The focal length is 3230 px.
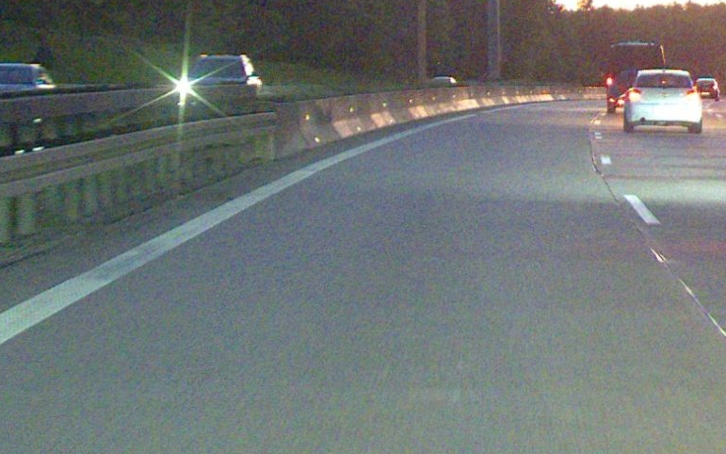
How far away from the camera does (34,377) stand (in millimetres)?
14752

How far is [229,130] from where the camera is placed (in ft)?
126

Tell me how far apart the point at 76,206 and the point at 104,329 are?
1157 cm

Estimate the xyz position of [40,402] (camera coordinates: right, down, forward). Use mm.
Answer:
(-1350, 729, 13645)

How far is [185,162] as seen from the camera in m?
37.4

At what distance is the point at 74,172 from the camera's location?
84.7ft

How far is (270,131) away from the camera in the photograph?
151 feet

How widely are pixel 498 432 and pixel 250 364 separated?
112 inches

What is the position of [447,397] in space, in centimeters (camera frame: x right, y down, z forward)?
(37, 73, 1399)

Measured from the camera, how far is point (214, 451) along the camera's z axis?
12.2m

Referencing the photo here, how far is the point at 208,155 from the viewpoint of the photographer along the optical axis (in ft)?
131

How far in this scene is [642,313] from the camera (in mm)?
18579

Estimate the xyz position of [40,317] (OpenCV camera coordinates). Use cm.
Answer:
(-178, 50, 1796)

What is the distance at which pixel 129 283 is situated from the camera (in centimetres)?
2070
